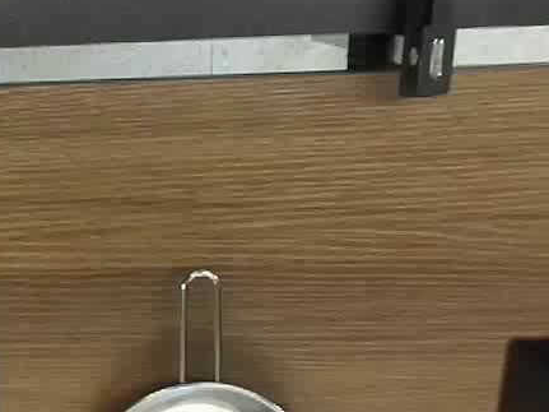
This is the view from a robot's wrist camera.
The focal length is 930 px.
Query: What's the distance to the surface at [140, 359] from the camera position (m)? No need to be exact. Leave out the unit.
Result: 0.55
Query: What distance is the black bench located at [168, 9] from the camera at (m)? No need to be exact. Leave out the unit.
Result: 0.50
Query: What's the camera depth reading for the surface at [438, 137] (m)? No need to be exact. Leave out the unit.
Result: 0.54
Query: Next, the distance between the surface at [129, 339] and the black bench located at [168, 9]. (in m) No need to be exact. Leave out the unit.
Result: 0.19
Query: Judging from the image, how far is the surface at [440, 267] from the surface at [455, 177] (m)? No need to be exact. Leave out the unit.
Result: 0.05
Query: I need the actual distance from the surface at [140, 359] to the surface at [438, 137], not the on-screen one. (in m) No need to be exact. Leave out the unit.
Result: 0.21
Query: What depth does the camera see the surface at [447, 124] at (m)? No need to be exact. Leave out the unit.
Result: 0.54
